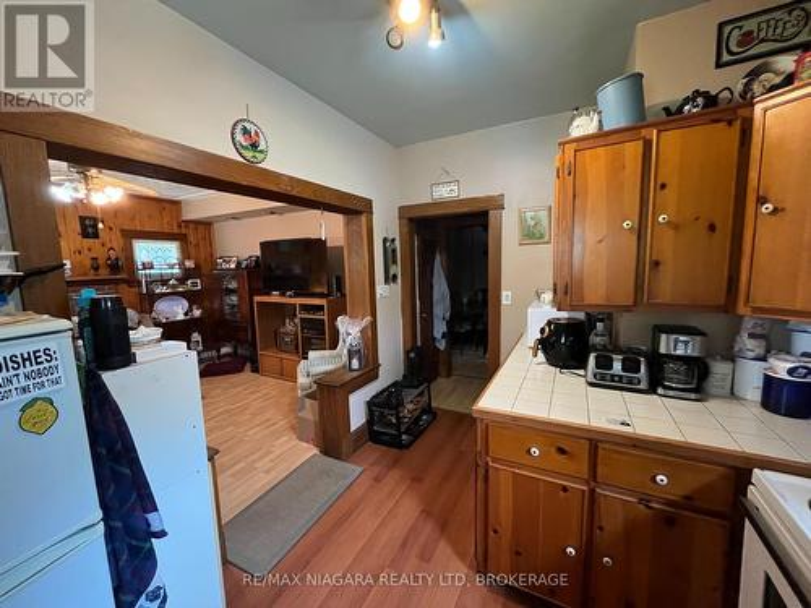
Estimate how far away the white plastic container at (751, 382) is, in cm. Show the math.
Edges: (751, 359), (744, 400)
Physical size: about 17.3 cm
Apparent size = sqrt((751 - 744)^2 + (400 - 359)^2) = 42 px
Focal length: about 320 px
Depth = focal length * physical size / apparent size = 320 * 17.3 / 42 = 131.8 cm
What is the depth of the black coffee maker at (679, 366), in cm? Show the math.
Edges: (680, 324), (680, 399)
Physical size: about 32.5 cm
Apparent size = 399 - 324 = 75 px
Depth = focal length * physical size / apparent size = 320 * 32.5 / 75 = 138.7 cm
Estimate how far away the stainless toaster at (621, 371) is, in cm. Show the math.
Edges: (586, 365), (649, 373)
Physical size: about 29.6 cm
Apparent size = sqrt((649 - 586)^2 + (373 - 365)^2) = 64 px
Depth = focal length * physical size / apparent size = 320 * 29.6 / 64 = 148.0 cm
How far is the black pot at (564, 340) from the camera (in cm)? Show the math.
Edges: (533, 345), (589, 345)
Physical size: about 30.2 cm
Apparent size = 589 - 533 = 56 px
Depth = focal length * physical size / apparent size = 320 * 30.2 / 56 = 172.6 cm
